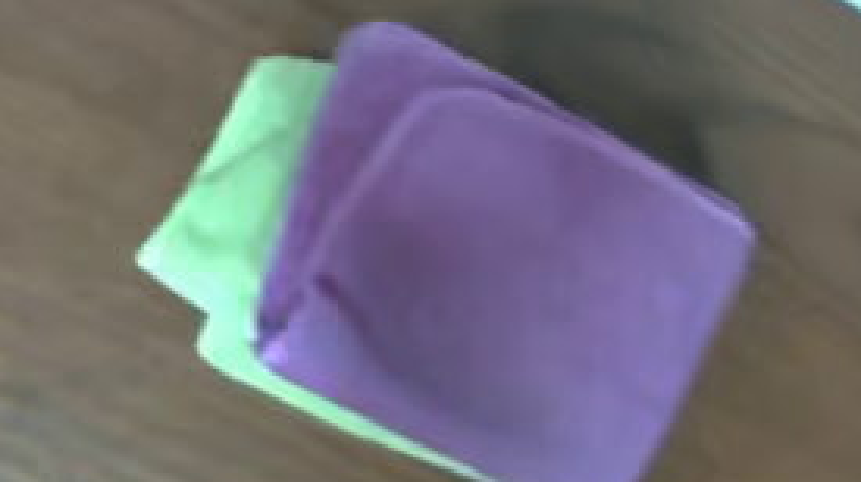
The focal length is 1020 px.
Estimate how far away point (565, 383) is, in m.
0.337
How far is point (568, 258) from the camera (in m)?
0.332
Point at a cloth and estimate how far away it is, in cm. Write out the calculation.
Location: (508, 267)
Endpoints: (301, 179), (691, 374)
Size in pixels = √((691 - 301)² + (374 - 179)²) = 436 px
Actual size ≈ 14.5 cm
Distance = focal length · actual size / size in pixels = 1020 · 14.5 / 436 = 33.9 cm
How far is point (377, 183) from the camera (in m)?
0.310
